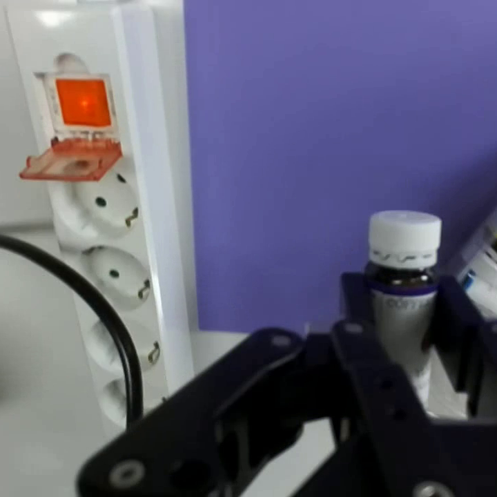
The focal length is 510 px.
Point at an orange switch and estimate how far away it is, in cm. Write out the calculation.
Position in the image: (84, 105)
Edges: (59, 103), (108, 103)
Span in the image = 108 - 59 = 49 px
True span ≈ 2.2 cm
Distance = focal length * true span / span in the image = 510 * 2.2 / 49 = 22.9 cm
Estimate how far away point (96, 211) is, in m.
0.250
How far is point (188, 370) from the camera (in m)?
0.321
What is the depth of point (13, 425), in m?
0.364
